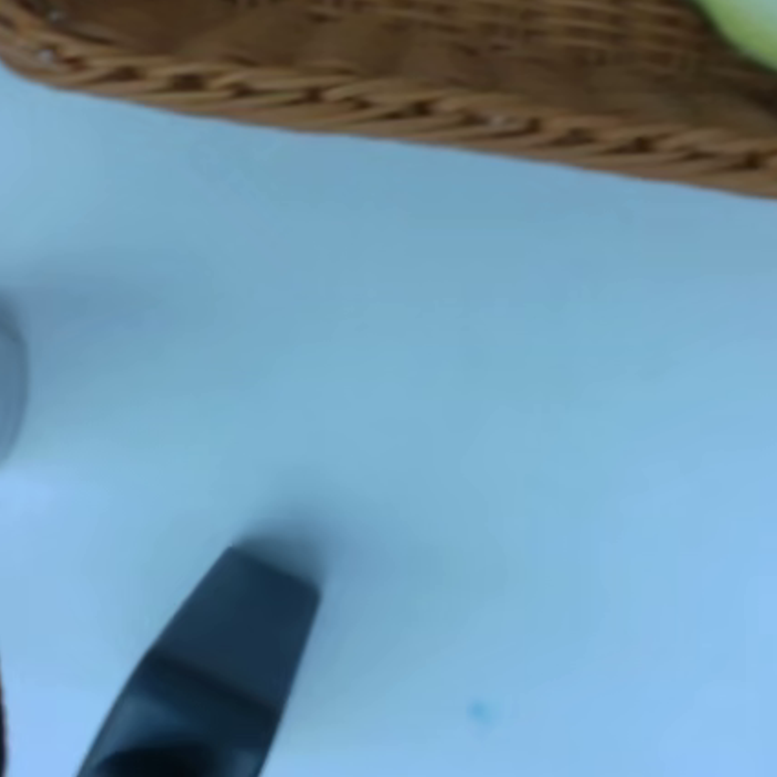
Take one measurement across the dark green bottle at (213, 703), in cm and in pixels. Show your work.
Actual span ≈ 3.4 cm
Edge pixels: (137, 666), (275, 734)
Apparent span = √((275 - 137)² + (734 - 666)²) = 154 px
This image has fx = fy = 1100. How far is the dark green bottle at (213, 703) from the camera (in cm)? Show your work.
Depth = focal length · actual span / apparent span = 1100 · 3.4 / 154 = 24.3 cm
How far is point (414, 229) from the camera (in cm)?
32.5
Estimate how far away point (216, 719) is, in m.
0.239
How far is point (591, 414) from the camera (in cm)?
32.7
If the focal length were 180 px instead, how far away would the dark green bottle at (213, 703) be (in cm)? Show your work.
Depth = focal length · actual span / apparent span = 180 · 3.4 / 154 = 4.0 cm
